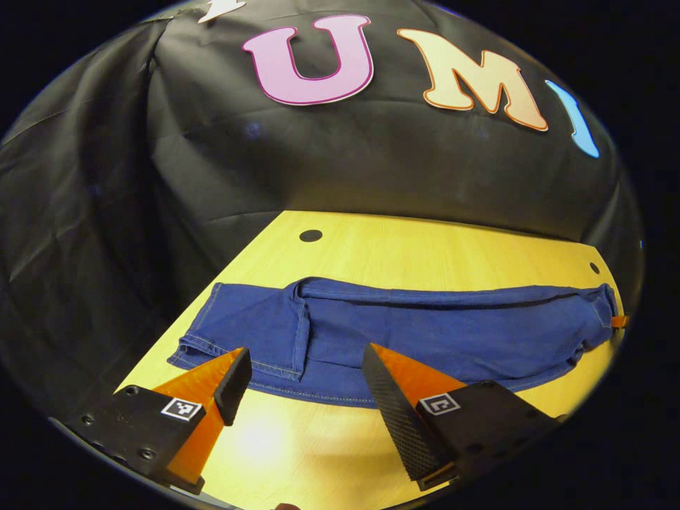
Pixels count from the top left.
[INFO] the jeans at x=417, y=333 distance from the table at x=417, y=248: 23.1cm
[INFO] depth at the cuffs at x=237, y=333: 27.1cm
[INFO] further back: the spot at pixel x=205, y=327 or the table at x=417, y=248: the table at x=417, y=248
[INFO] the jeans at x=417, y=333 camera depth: 26.7cm
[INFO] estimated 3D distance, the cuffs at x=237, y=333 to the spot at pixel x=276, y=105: 53.9cm
